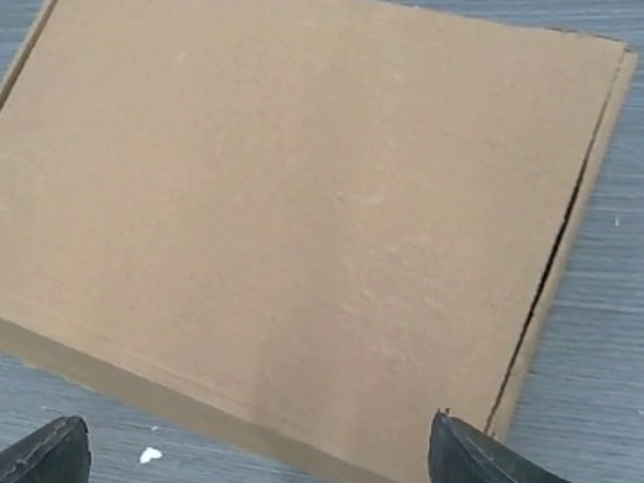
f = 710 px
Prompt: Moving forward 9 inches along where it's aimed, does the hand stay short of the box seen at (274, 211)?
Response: no

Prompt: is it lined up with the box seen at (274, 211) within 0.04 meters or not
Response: no

